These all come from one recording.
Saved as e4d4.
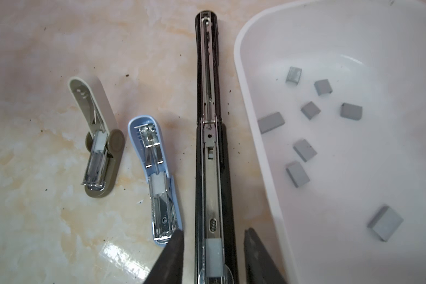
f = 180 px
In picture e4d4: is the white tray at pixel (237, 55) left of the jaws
No.
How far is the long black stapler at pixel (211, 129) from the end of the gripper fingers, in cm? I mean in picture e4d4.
9.4 cm.
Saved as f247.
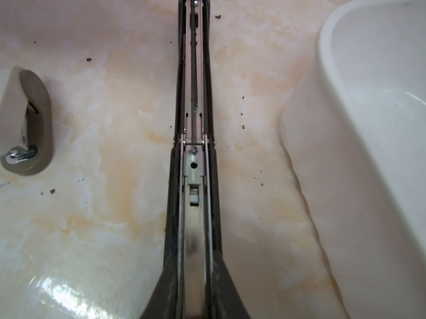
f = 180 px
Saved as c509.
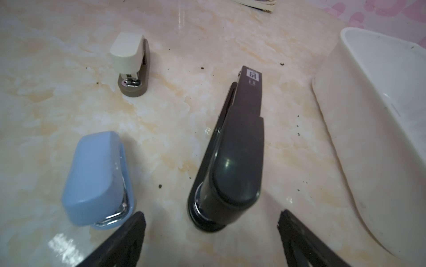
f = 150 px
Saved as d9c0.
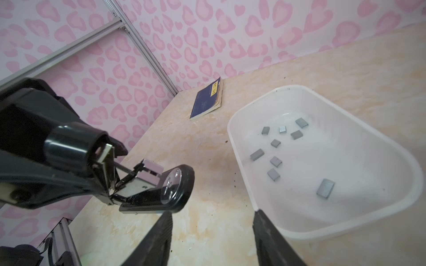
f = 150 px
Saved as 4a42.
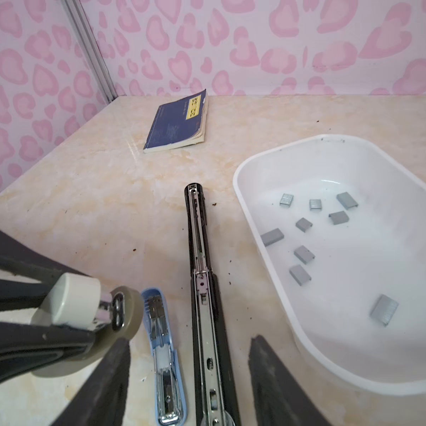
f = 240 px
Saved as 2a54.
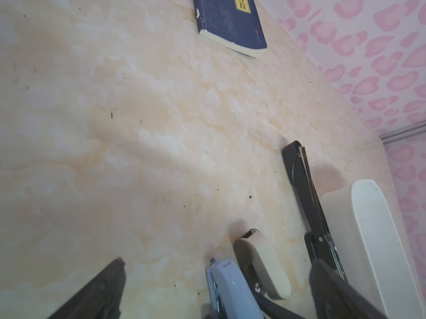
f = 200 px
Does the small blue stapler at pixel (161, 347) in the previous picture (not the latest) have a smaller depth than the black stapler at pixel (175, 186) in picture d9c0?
No.
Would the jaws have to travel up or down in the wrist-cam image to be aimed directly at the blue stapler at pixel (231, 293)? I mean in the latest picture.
Down.
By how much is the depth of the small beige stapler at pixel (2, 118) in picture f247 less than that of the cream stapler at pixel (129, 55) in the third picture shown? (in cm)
3.4 cm.
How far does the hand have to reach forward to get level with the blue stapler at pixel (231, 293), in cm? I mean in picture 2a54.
3.9 cm.
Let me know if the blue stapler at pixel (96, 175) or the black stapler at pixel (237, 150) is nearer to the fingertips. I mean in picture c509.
The black stapler.
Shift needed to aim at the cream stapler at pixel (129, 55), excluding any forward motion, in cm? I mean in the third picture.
Left by 6.9 cm / up by 8.6 cm.
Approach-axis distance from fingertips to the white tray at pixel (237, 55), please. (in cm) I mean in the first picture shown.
9.9 cm.
